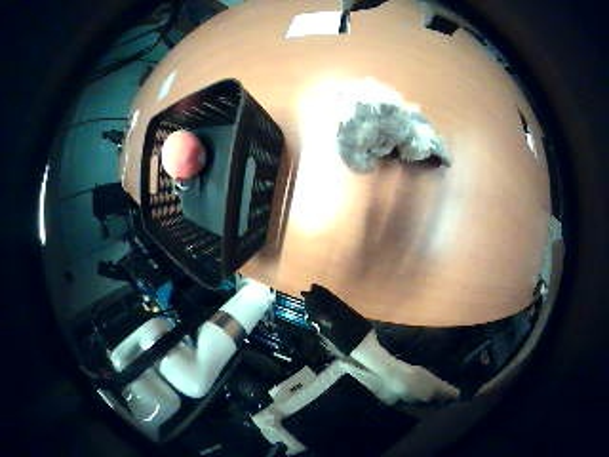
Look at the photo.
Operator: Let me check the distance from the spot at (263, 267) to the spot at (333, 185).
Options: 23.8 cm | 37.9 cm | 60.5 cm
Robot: 23.8 cm
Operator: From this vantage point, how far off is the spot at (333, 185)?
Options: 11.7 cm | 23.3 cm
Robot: 23.3 cm
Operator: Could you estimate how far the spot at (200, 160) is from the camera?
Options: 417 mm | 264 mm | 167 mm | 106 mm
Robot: 264 mm
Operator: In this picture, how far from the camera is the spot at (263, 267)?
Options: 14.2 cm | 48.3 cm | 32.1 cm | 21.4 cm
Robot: 32.1 cm
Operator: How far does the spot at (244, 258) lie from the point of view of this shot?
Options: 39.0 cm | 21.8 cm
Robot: 21.8 cm
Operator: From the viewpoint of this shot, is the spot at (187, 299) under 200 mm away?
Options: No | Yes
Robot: No
